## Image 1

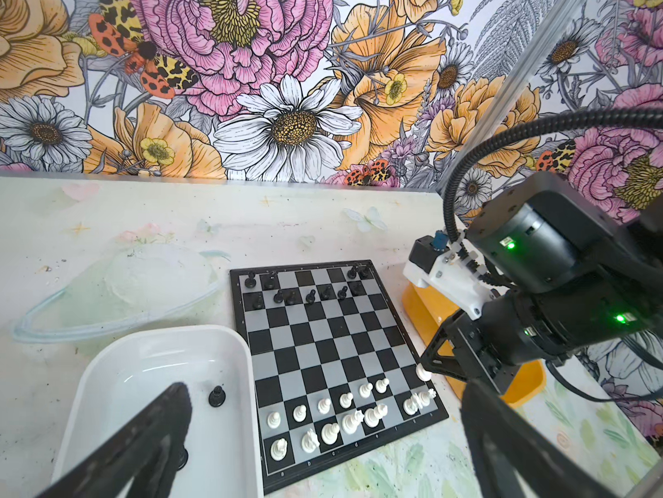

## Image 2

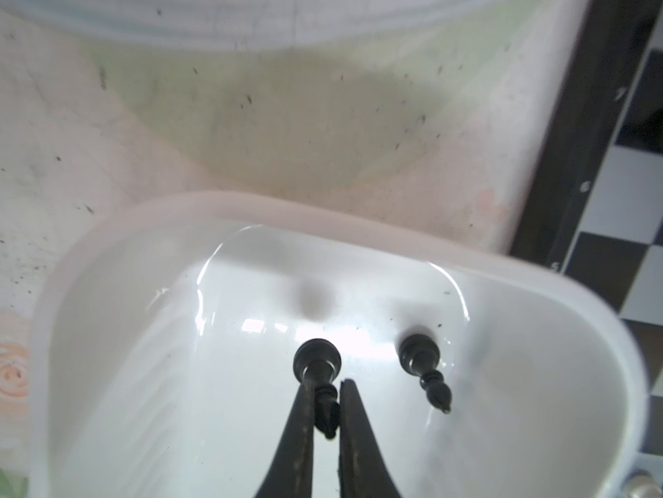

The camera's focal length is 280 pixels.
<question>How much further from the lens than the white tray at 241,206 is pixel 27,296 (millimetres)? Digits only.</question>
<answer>74</answer>
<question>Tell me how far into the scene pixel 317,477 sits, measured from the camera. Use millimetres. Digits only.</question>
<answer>164</answer>
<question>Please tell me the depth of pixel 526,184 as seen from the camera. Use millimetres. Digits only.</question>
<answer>125</answer>
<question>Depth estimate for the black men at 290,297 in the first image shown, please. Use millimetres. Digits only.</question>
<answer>456</answer>
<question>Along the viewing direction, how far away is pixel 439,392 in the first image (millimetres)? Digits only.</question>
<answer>465</answer>
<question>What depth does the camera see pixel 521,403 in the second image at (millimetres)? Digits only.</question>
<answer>112</answer>
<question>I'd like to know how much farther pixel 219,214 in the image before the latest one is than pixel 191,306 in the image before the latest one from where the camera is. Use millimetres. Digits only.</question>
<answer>139</answer>
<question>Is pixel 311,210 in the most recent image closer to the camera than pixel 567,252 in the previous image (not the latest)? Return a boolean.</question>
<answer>true</answer>
